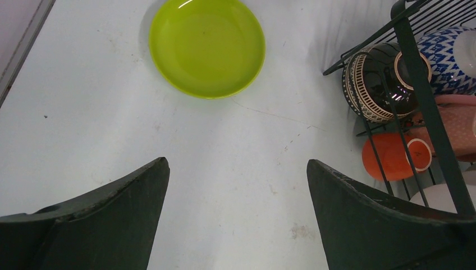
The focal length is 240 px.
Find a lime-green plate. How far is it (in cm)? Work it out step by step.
Location: (207, 36)
Edge pixels: (150, 49), (265, 49)
Size in the image = 265 - 150 = 115 px
Real size ≈ 15.0 cm
Depth = focal length × real size / size in the image = 240 × 15.0 / 115 = 31.3 cm
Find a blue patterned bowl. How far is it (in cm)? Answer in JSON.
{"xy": [447, 46], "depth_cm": 33.1}
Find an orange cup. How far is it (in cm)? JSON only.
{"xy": [387, 140], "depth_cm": 30.0}
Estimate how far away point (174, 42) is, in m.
0.319
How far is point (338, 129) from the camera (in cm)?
35.3
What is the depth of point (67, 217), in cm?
6.4
